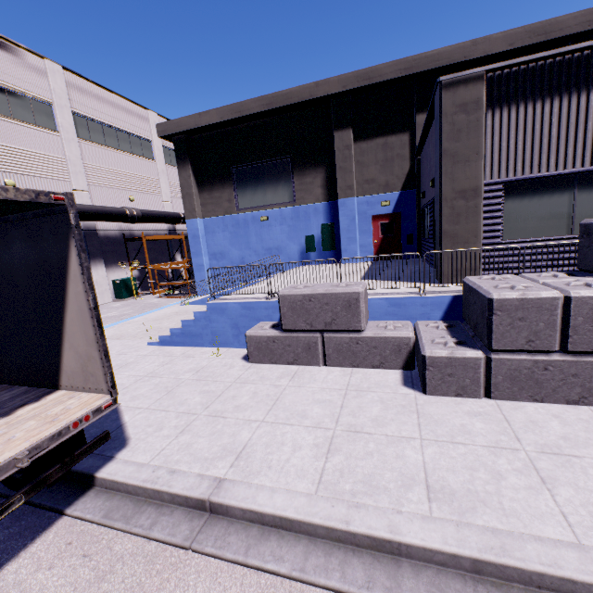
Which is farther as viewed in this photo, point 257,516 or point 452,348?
point 452,348

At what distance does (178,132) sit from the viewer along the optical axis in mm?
17781

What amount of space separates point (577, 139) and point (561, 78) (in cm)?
141

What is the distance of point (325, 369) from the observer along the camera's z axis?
6809 mm

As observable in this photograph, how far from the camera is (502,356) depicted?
16.0ft

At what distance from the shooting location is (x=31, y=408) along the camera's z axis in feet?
13.2

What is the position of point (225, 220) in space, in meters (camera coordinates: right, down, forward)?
(-4.55, -4.84, 19.02)

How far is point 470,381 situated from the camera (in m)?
5.08

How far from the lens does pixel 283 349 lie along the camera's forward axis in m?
7.18

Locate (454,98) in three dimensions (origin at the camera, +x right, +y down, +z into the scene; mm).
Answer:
(3832, -4798, 7191)

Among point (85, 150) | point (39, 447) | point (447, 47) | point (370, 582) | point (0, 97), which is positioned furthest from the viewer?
point (85, 150)

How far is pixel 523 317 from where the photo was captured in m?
4.65

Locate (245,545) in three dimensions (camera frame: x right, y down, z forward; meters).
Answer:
(-0.55, 2.68, 3.19)

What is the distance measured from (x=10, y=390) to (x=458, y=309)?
853 centimetres

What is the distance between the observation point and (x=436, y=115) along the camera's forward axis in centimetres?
773

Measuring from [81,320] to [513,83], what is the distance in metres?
10.1

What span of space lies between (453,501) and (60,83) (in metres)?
27.1

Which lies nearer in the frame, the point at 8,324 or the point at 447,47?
the point at 8,324

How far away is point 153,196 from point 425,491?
2820cm

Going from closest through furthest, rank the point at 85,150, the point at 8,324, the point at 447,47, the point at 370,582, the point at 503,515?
the point at 370,582 < the point at 503,515 < the point at 8,324 < the point at 447,47 < the point at 85,150

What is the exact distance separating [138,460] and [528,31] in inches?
762

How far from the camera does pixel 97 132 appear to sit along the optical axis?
21.0m

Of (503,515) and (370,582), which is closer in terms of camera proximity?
(370,582)
